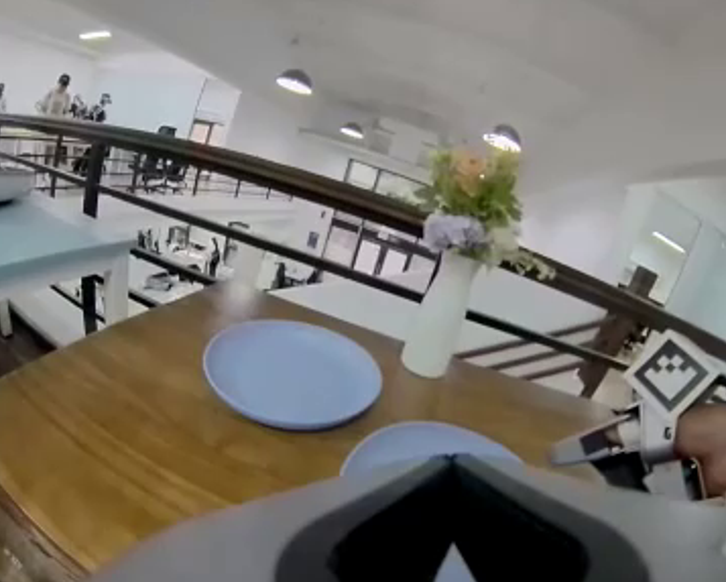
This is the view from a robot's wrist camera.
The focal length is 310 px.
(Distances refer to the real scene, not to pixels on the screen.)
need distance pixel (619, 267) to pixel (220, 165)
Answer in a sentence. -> Measured in 3D, the distance from pixel (619, 267) to pixel (220, 165) is 3.56 metres.
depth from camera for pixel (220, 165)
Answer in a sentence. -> The distance between the lens and pixel (220, 165) is 0.90 metres.
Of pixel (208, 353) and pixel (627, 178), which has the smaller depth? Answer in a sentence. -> Of pixel (208, 353) and pixel (627, 178), the one in front from the camera's view is pixel (208, 353).
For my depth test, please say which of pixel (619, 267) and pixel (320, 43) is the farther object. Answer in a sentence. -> Between pixel (619, 267) and pixel (320, 43), the more distant from the lens is pixel (320, 43).
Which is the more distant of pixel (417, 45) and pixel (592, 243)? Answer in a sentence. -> Comparing pixel (592, 243) and pixel (417, 45), the more distant object is pixel (417, 45).
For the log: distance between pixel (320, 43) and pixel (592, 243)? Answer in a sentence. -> The actual distance between pixel (320, 43) and pixel (592, 243) is close to 5.27 metres.
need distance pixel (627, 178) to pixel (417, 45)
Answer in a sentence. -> Pixel (627, 178) and pixel (417, 45) are 3.47 metres apart.
